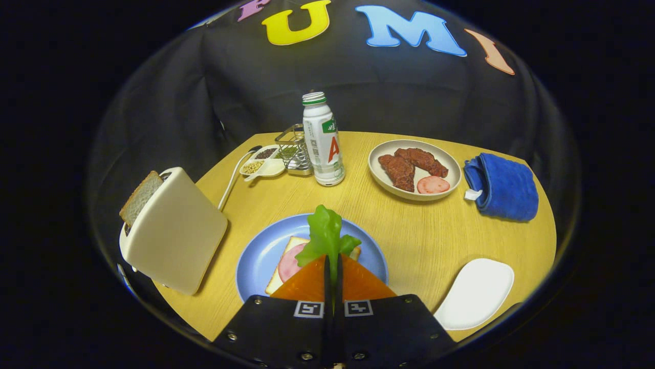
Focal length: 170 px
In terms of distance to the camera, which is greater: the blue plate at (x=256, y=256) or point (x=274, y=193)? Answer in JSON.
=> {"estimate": "point (x=274, y=193)"}
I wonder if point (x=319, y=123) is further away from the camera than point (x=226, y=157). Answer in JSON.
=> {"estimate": false}
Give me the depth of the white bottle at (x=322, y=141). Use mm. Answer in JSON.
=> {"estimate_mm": 271}
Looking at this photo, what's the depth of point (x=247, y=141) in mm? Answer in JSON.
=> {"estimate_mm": 656}
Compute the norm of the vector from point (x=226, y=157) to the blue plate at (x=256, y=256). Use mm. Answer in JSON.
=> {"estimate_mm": 523}
